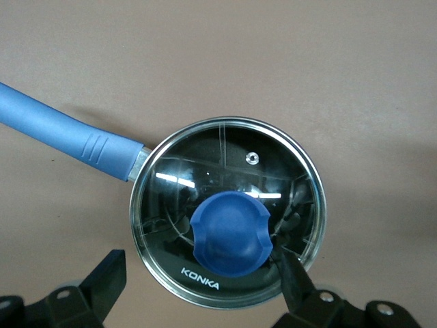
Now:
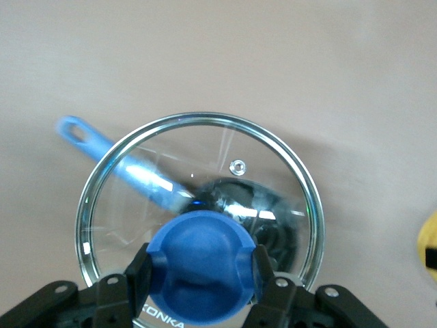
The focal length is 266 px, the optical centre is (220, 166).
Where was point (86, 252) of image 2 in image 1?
moved
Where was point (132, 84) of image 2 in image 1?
[68, 26]
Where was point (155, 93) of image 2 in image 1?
[99, 34]
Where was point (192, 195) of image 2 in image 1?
moved
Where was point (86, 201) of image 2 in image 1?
moved
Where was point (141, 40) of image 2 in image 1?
out of view
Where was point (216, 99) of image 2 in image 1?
[181, 27]
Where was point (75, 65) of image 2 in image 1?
out of view
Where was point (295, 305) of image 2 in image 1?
on the gripper
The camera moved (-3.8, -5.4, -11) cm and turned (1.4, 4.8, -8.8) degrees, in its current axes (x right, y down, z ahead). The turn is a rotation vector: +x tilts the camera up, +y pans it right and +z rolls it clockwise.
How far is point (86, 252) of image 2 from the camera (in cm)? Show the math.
In image 1: it moved, so can't triangulate
Depth: about 17.6 cm
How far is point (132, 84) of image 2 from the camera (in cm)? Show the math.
In image 1: (68, 26)
Lens distortion: small
With the camera's turn undone = (68, 26) rotated by (-1.4, -4.8, 8.8) degrees = (64, 4)
Disparity in y = 4 - 84 = -80 px
Pixels from centre = 4 - 166 = -162 px
Depth = (focal length * move down - pixels from centre * move ahead) / disparity = (266 * (-5.4) - (-162) * (-11)) / (-80) = (-1436.4 - 1782) / (-80) = -3218.4 / (-80) = 40.2 cm
